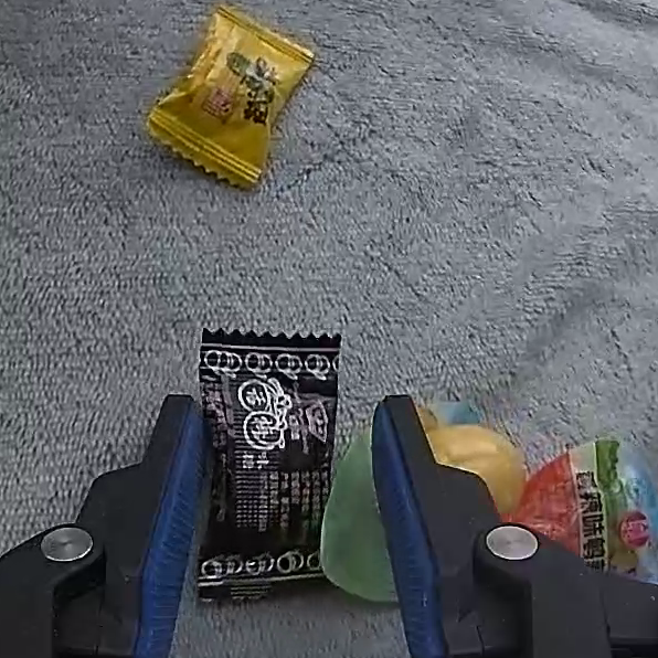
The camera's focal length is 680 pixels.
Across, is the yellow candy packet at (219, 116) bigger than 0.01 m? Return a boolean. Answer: True
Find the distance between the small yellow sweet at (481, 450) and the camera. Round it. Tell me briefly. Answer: The depth is 0.13 m.
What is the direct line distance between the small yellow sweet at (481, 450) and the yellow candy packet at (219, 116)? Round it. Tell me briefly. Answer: Best guess: 0.09 m.
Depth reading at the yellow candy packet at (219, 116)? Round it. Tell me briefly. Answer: Looks like 0.15 m.
